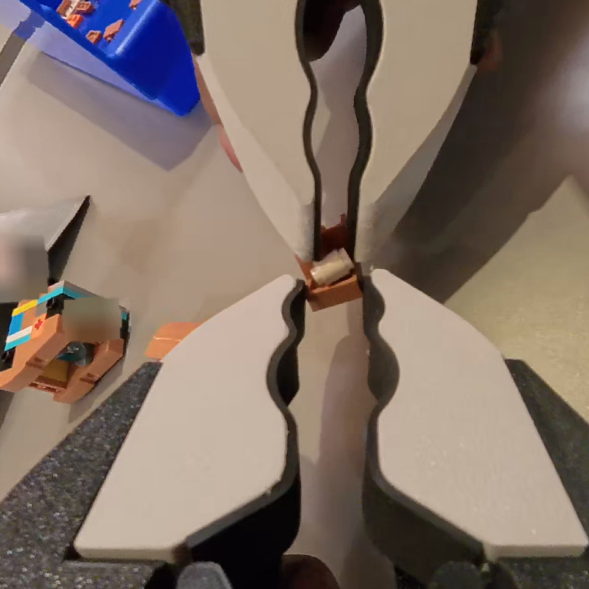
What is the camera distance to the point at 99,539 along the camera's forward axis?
6.5 centimetres

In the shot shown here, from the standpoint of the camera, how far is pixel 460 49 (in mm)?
113

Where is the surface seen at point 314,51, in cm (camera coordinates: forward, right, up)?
(15.9, 0.8, 7.7)

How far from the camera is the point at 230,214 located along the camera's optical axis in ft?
0.734

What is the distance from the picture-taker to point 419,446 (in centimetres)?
7.4

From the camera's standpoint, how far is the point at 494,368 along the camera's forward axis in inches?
3.51

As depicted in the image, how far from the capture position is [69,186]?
0.319 m

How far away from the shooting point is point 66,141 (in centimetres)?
34.8

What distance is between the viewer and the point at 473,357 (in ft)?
0.302

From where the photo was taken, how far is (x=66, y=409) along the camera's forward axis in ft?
0.760
